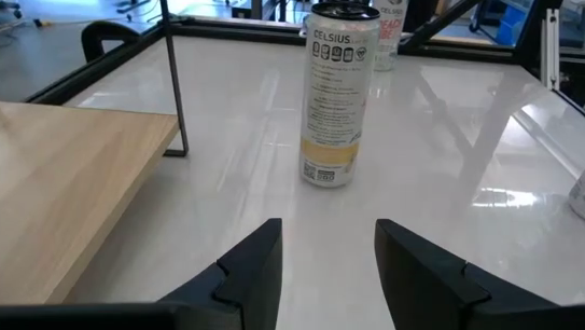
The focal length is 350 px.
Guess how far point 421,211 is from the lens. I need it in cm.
33
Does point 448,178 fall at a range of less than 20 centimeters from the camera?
No.
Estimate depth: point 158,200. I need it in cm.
32
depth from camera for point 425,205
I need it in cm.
34
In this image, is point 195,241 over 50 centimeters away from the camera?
No.
